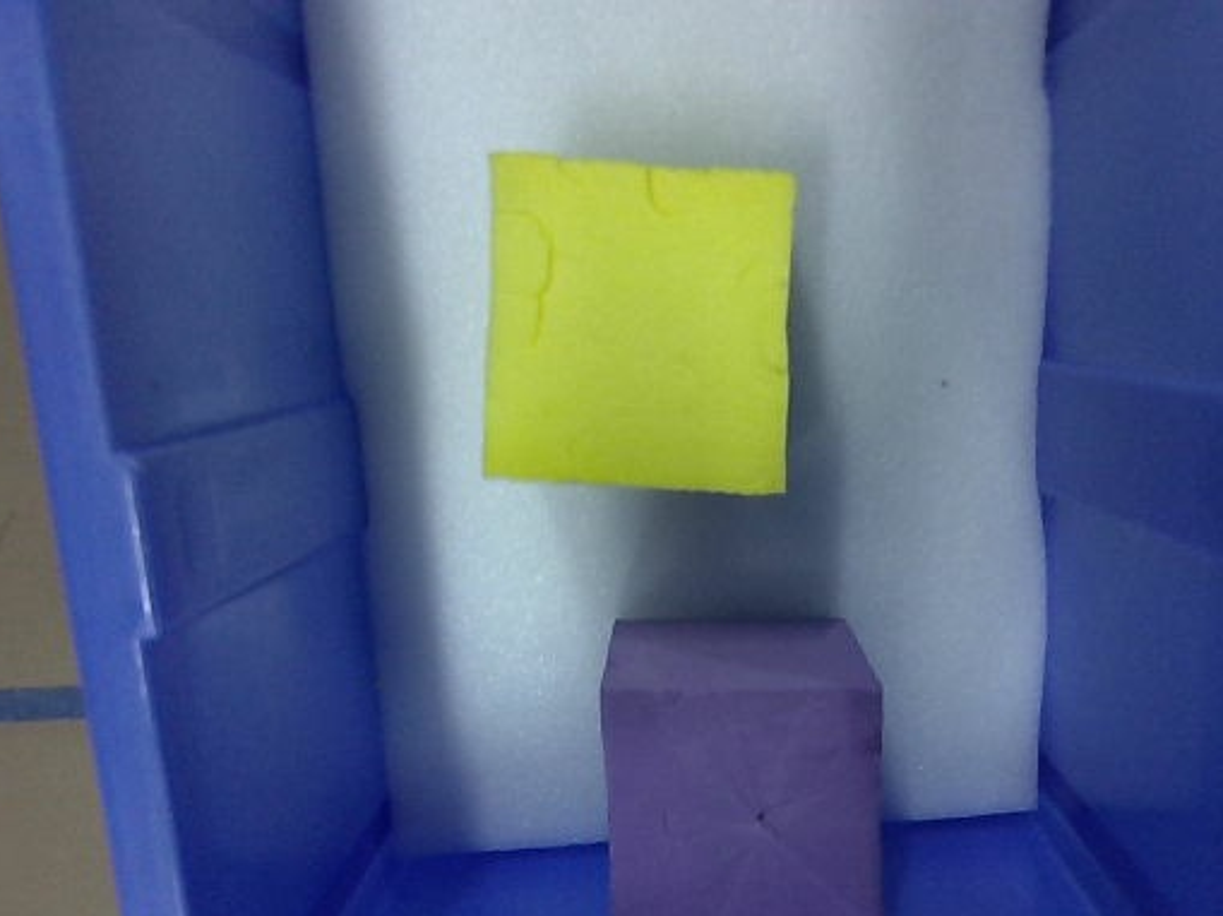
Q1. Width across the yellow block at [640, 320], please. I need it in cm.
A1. The yellow block at [640, 320] has a width of 5.9 cm.

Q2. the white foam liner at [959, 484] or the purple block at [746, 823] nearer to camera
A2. Of the white foam liner at [959, 484] and the purple block at [746, 823], the lower depth value goes to the purple block.

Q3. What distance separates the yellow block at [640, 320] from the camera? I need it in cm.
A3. In camera coordinates, the yellow block at [640, 320] has a depth of 22.1 cm.

